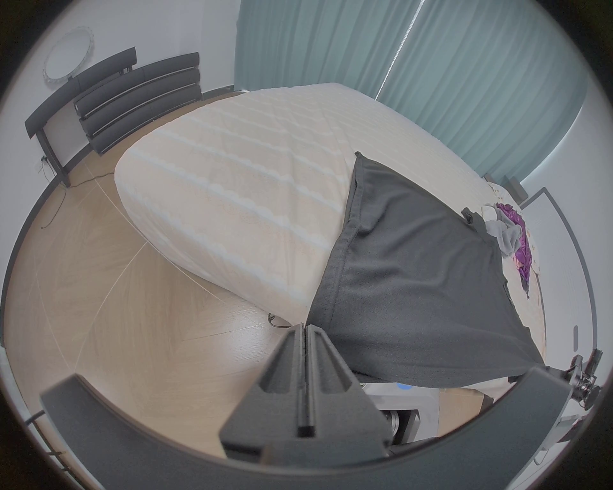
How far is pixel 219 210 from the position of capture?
0.214 meters

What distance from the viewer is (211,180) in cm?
23.2

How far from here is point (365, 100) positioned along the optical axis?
2.667 feet

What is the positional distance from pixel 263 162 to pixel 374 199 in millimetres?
210

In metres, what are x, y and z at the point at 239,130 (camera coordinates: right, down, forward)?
(-0.152, -0.261, 0.316)

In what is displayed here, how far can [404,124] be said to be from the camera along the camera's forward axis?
734 millimetres

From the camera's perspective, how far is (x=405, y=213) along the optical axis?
27.5cm

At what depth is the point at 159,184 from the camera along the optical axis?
0.211 metres

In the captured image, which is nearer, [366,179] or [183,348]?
[366,179]

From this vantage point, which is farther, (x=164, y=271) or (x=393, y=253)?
(x=164, y=271)

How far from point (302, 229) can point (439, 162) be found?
2.580 ft

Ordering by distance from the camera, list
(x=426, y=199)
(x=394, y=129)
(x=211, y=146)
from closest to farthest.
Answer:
1. (x=211, y=146)
2. (x=426, y=199)
3. (x=394, y=129)

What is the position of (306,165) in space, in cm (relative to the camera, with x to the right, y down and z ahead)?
(0.1, -15.4, 29.9)

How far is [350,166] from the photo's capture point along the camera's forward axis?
1.089 feet

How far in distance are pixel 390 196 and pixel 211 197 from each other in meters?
0.304

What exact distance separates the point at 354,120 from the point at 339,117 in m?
0.061

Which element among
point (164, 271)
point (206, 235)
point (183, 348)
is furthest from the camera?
point (164, 271)

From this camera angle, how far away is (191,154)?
247mm

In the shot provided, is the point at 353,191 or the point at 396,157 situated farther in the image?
the point at 396,157

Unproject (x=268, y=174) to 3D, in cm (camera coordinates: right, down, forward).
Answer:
(-6.4, -11.8, 26.1)

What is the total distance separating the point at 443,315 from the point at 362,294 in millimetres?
141

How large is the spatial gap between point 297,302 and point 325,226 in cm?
11.4

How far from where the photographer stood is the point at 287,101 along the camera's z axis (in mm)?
464
